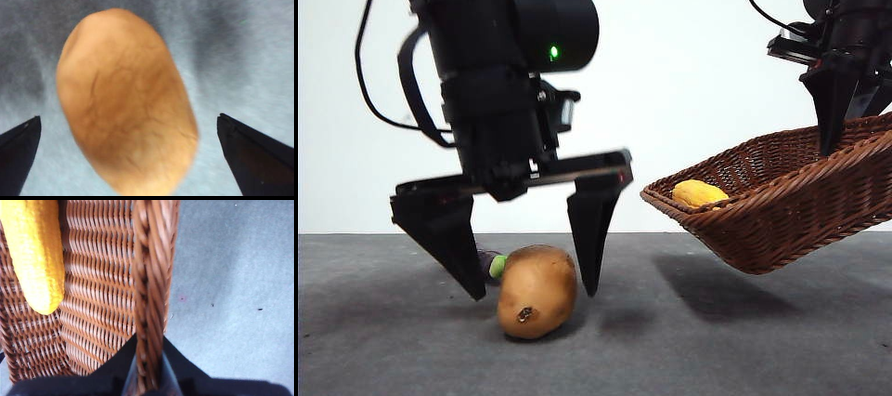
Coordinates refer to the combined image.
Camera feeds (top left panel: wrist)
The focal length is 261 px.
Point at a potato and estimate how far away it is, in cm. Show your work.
Location: (127, 105)
Opposite edges: (71, 128), (183, 83)
Size in the image = √((183 − 71)² + (128 − 83)²) = 121 px
Physical size ≈ 5.5 cm
Distance from the camera = focal length × physical size ÷ size in the image = 261 × 5.5 ÷ 121 = 11.9 cm
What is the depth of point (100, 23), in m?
0.116
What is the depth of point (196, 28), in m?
0.165
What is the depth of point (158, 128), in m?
0.112
